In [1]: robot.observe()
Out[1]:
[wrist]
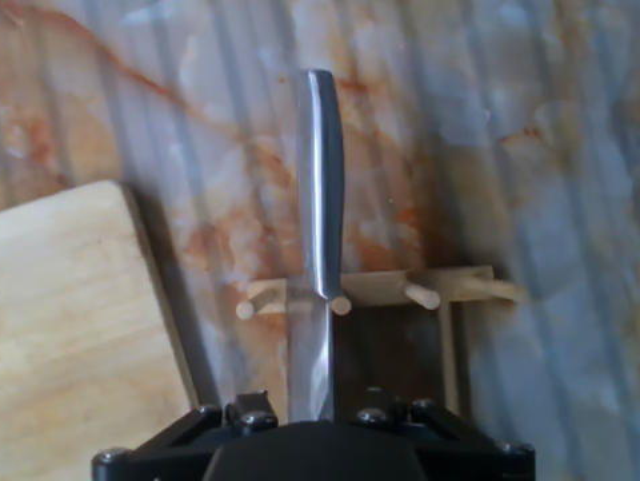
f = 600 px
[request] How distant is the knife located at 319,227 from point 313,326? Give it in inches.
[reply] ~2.1 inches
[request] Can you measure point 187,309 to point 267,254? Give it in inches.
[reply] ~2.5 inches
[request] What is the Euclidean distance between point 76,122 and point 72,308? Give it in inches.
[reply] ~4.8 inches
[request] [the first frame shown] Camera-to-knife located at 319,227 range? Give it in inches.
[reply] ~11.9 inches
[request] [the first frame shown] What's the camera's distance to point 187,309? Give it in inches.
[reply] ~15.6 inches
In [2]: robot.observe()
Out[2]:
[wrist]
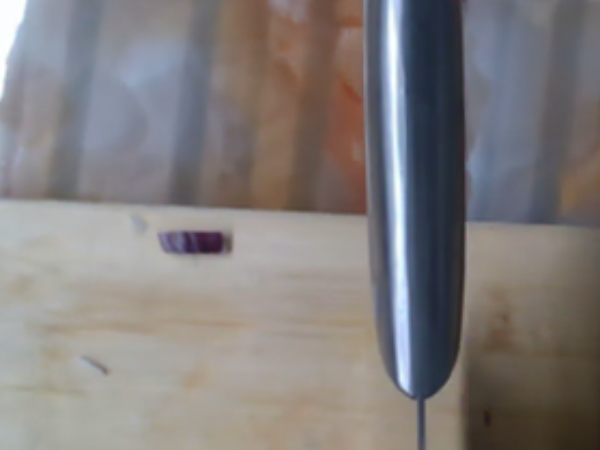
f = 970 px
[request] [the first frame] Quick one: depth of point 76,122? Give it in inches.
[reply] ~15.6 inches
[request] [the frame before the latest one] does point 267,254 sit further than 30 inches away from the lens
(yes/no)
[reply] no
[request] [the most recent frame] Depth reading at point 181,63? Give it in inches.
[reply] ~13.1 inches
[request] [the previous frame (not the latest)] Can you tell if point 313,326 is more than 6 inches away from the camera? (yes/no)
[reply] yes
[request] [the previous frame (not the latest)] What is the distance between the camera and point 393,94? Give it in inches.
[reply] ~15.5 inches
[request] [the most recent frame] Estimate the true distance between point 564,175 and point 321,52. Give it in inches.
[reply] ~3.5 inches
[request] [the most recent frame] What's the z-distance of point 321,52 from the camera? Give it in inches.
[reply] ~12.8 inches
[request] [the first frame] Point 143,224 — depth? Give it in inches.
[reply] ~15.6 inches
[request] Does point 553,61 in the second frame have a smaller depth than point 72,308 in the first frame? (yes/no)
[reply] yes
